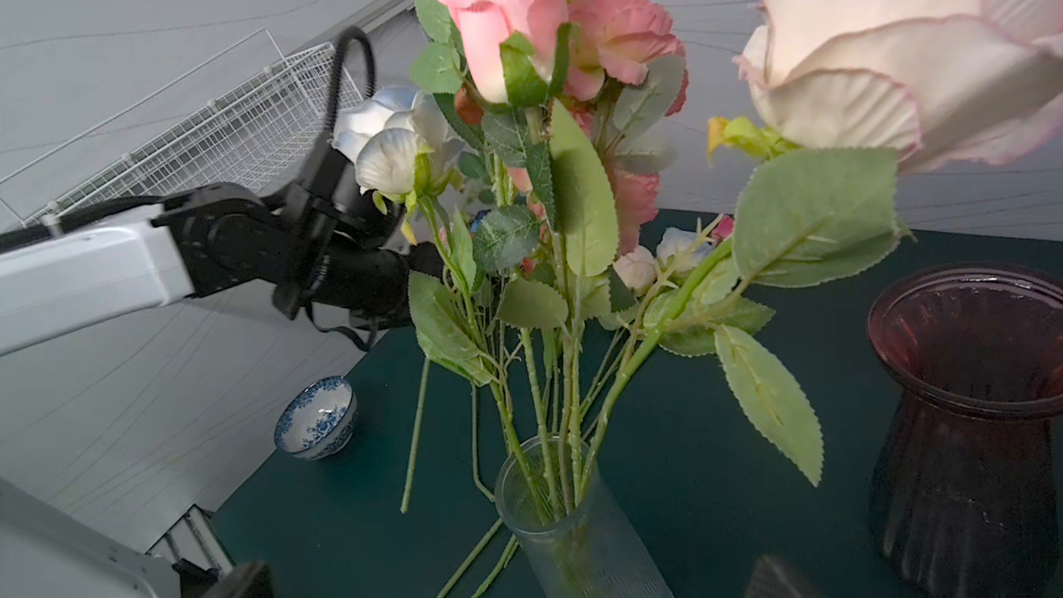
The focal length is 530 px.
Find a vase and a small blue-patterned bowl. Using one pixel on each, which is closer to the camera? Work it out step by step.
Vase: pixel (997, 346), depth ≈ 30.0 cm
Small blue-patterned bowl: pixel (314, 431), depth ≈ 75.7 cm
Compare the depths: 30.0 < 75.7
Answer: vase
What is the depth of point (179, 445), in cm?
75.3
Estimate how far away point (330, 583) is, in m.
0.58
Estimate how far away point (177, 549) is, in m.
0.71
